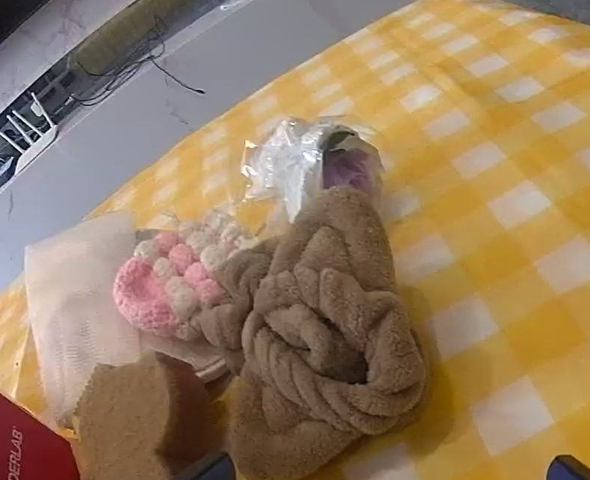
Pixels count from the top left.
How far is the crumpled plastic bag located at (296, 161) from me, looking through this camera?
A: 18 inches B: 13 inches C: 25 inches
B
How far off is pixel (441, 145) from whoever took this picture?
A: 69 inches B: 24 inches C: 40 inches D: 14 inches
D
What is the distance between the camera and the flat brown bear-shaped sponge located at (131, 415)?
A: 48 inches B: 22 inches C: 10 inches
C
